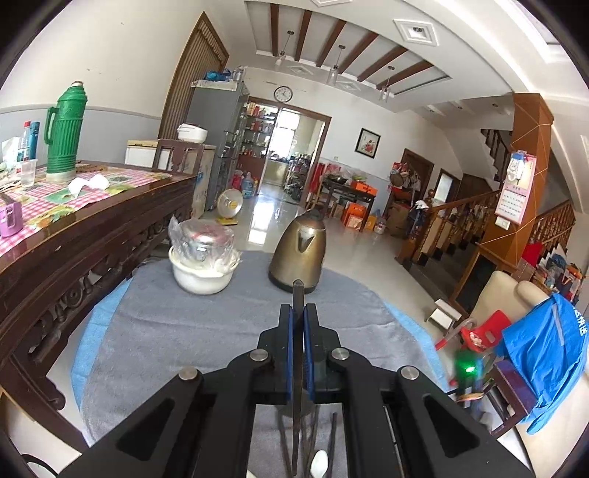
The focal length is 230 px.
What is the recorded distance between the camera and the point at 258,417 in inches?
11.20

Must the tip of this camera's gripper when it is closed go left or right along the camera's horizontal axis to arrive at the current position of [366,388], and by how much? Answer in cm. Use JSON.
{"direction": "right", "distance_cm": 2.3}

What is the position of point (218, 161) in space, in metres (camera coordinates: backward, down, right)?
(-2.590, -1.150, -0.950)

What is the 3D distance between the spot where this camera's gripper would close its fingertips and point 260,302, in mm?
456

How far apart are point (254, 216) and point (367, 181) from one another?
2.727 metres

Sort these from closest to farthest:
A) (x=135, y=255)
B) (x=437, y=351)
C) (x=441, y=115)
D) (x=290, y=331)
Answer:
(x=290, y=331)
(x=135, y=255)
(x=437, y=351)
(x=441, y=115)

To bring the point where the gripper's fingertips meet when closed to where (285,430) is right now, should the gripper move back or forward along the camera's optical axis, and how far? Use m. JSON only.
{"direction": "forward", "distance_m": 0.143}

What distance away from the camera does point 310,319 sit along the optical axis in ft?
0.344

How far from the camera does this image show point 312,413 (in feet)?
1.029

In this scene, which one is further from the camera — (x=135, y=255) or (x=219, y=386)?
(x=135, y=255)

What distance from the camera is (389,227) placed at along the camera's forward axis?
15.381 feet

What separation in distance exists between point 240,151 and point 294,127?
1.231 m

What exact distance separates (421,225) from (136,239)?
333.7cm

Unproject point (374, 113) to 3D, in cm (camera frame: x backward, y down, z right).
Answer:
(-390.8, -293.1, 170.7)

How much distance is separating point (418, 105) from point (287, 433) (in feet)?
15.269

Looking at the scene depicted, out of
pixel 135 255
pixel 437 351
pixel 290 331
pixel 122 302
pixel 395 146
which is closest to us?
pixel 290 331

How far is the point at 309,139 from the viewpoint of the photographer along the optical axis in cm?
432.3

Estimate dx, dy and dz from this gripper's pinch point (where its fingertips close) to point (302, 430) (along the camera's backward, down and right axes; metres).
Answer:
(-0.148, 0.249, 0.014)

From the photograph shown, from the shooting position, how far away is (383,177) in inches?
178.04

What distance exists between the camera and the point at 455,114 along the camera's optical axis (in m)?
2.884

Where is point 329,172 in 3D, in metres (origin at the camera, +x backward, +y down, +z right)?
(-4.269, -1.579, 0.699)

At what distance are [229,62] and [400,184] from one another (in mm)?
4348

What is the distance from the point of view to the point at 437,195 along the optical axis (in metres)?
4.744

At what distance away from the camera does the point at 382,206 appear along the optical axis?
475.8cm

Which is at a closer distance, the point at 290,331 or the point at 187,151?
the point at 290,331

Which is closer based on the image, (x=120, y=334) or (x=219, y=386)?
(x=219, y=386)

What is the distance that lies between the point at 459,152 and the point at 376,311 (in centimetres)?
566.3
